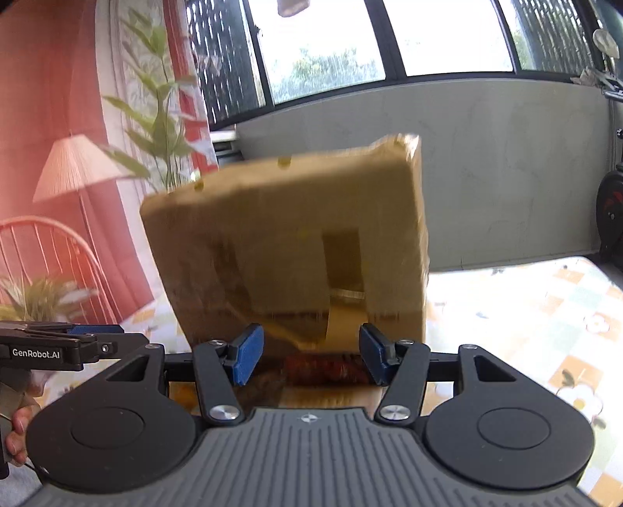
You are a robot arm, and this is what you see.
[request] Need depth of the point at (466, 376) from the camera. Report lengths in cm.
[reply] 6.4cm
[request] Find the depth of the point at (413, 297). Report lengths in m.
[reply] 0.213m
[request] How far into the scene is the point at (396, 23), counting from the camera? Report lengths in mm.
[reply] 1159mm
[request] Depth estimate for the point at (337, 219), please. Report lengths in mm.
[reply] 208mm
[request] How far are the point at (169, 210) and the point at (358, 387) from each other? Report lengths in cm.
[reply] 25.1cm
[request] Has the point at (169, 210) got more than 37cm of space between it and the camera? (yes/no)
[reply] No
